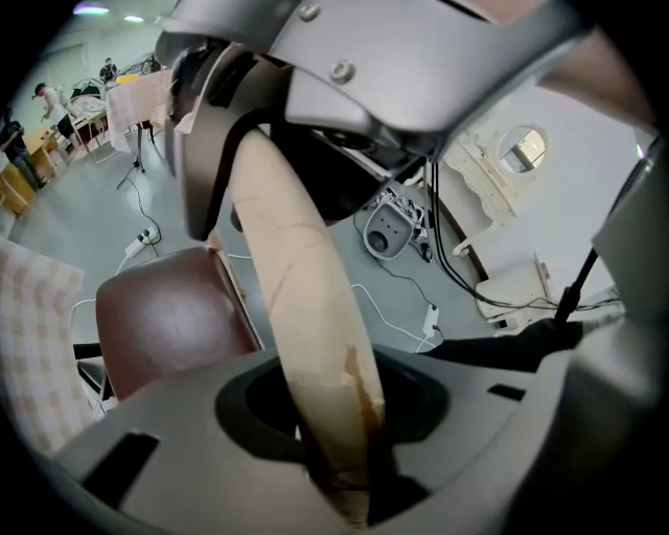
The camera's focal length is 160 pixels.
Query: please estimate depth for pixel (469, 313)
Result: Somewhere near 1184 millimetres.
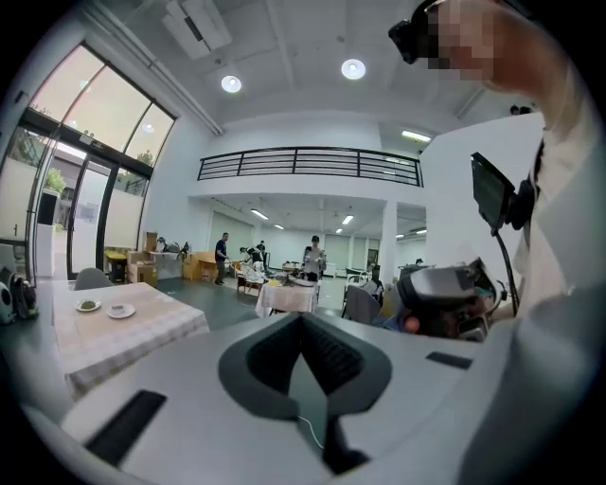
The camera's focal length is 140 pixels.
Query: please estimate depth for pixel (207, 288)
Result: Somewhere near 2935 millimetres.
